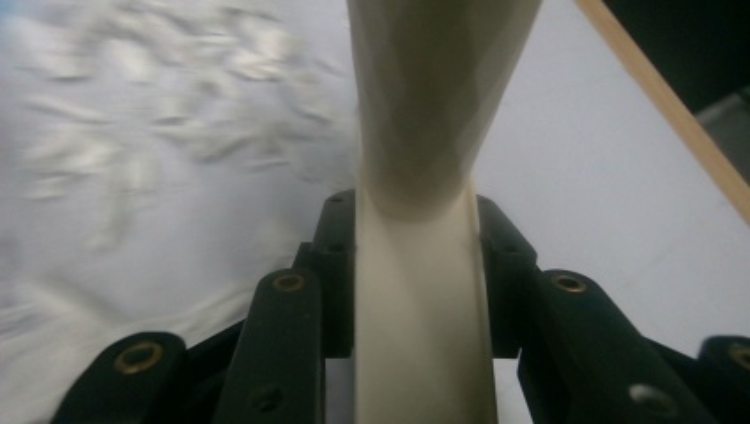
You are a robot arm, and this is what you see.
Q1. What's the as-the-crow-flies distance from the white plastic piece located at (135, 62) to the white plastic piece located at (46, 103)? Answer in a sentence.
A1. The distance of the white plastic piece located at (135, 62) from the white plastic piece located at (46, 103) is about 33 millimeters.

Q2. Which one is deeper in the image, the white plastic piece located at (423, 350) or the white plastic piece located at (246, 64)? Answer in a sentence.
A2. Out of the white plastic piece located at (246, 64) and the white plastic piece located at (423, 350), the one further from the camera is the white plastic piece located at (246, 64).

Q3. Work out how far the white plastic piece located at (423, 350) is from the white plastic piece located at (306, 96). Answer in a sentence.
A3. The real-world distance between the white plastic piece located at (423, 350) and the white plastic piece located at (306, 96) is approximately 126 millimeters.

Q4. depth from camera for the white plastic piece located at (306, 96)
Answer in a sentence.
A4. The camera sees the white plastic piece located at (306, 96) at a depth of 173 millimeters.

